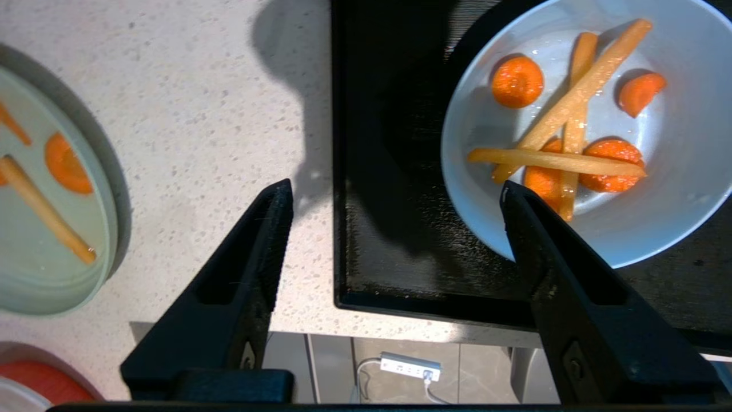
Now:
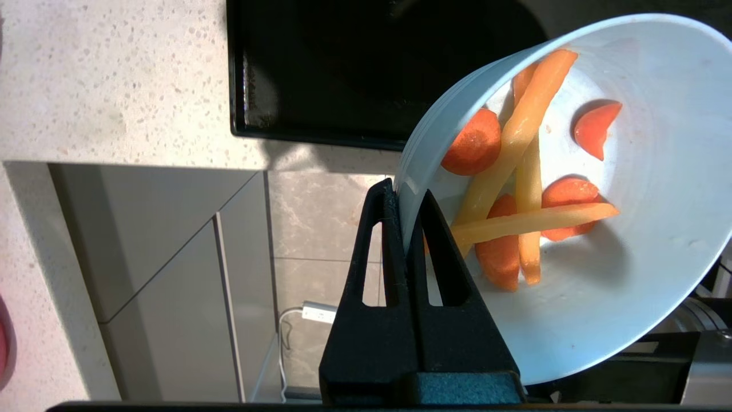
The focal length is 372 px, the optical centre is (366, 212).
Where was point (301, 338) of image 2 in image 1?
[379, 388]
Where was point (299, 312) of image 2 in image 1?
[377, 363]
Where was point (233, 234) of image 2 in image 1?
hidden
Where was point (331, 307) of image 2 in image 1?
[410, 359]
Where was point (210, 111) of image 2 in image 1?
[320, 285]
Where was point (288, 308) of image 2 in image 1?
[366, 358]
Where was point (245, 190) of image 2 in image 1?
hidden
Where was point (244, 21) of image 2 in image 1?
[358, 208]
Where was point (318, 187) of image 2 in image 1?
hidden
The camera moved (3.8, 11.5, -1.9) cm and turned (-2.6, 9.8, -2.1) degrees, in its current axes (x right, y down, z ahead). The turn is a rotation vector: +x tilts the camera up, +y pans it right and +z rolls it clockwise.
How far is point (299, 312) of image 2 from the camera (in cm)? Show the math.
Match in image 1: (377, 363)
Lens distortion: small
Without the rotation = (377, 363) rotated by (2.6, -9.8, 2.1) degrees = (308, 344)
Shift in y = 344 - 312 = 32 px
Pixels from centre = 344 - 212 = 132 px
Depth = (focal length × move down - pixels from centre × move ahead) / shift = (372 × 11.5 - 132 × (-1.9)) / 32 = (4278 - (-250.8)) / 32 = 4528.8 / 32 = 141.5 cm
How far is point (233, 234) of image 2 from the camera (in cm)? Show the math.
Match in image 1: hidden, so can't triangulate
Estimated depth ≈ 85.8 cm
